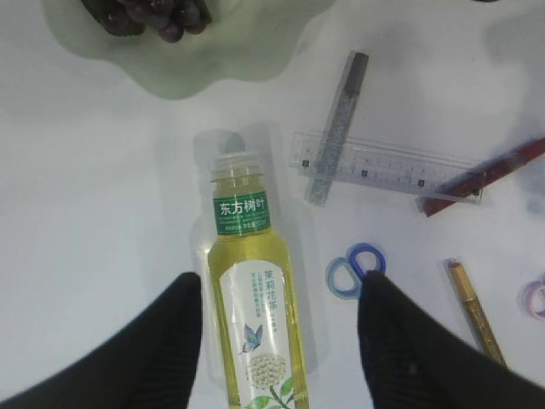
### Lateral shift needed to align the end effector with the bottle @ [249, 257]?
Left: 19 millimeters.

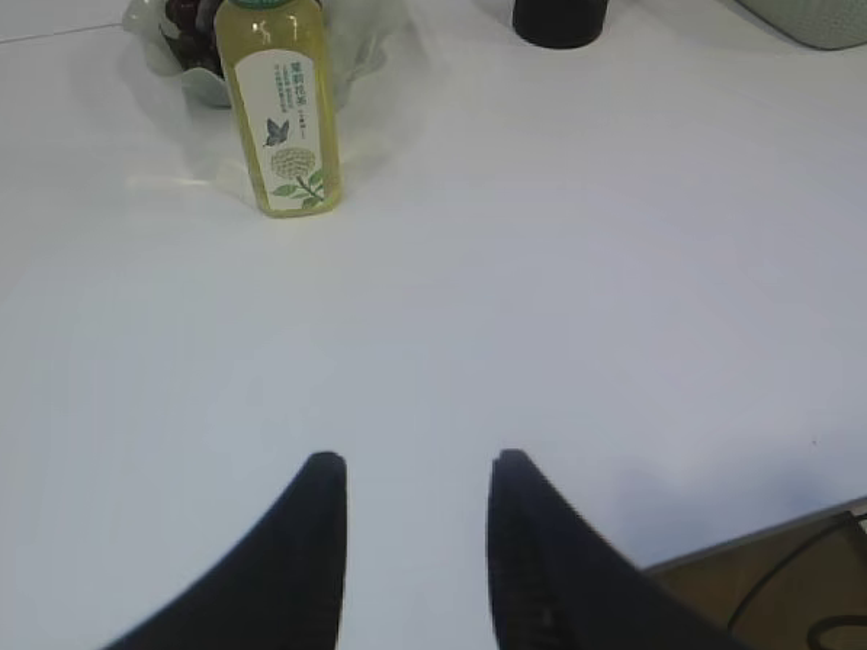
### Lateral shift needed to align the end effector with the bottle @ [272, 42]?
Left: 76 millimeters.

